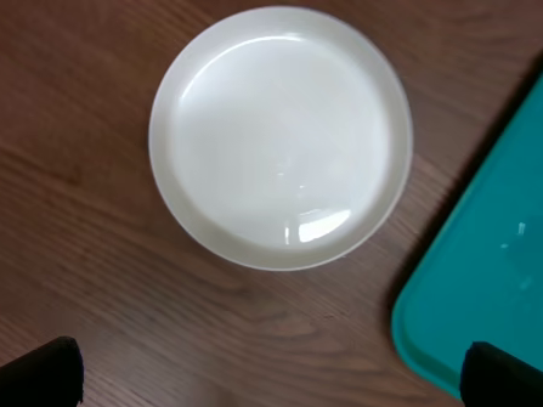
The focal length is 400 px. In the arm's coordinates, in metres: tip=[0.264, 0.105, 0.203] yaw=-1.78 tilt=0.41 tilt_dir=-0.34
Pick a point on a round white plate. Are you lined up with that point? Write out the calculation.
Round white plate: at (280, 123)
Spot straight below the gripper: (255, 253)
Gap right in the picture ≈ 0.017 m
Gap up in the picture ≈ 0.096 m
Picture right, in the arm's axes = (cos(yaw), sin(yaw)) = (cos(-1.78), sin(-1.78)) = (-0.208, -0.978)
Picture up, in the arm's axes = (-sin(yaw), cos(yaw)) = (0.978, -0.208)
Move = gap right × picture right + gap up × picture up = 0.017 × (-0.208, -0.978) + 0.096 × (0.978, -0.208) = (0.090, -0.037) m
Target = tip + move = (0.264, 0.105) + (0.090, -0.037) = (0.354, 0.068) m
Distance to move = √(0.090² + (-0.037)²) = 0.097 m
Lined up (within 0.02 m)? 0.097 ≥ 0.02, so no
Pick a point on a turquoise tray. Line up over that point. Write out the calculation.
Turquoise tray: at (533, 281)
Spot straight below the gripper: (255, 253)
Gap right in the picture ≈ 0.225 m
Gap up in the picture ≈ -0.025 m
Picture right, in the arm's axes = (cos(yaw), sin(yaw)) = (cos(-1.78), sin(-1.78)) = (-0.208, -0.978)
Picture up, in the arm's axes = (-sin(yaw), cos(yaw)) = (0.978, -0.208)
Move = gap right × picture right + gap up × picture up = 0.225 × (-0.208, -0.978) + (-0.025) × (0.978, -0.208) = (-0.071, -0.215) m
Target = tip + move = (0.264, 0.105) + (-0.071, -0.215) = (0.193, -0.110) m
Distance to move = √((-0.071)² + (-0.215)²) = 0.226 m
Lined up before moving (within 0.02 m)? 0.226 ≥ 0.02, so no
